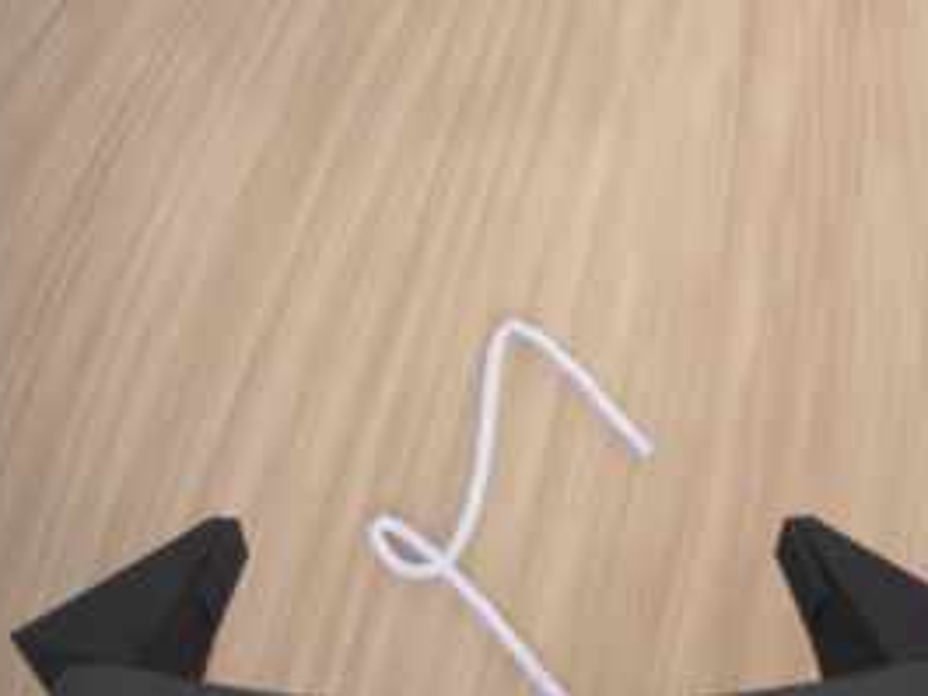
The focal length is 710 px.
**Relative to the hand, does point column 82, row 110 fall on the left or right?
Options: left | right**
left

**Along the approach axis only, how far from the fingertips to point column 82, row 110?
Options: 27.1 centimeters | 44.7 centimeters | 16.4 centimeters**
27.1 centimeters

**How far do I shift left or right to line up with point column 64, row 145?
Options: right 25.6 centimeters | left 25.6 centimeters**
left 25.6 centimeters

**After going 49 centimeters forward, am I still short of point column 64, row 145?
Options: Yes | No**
No

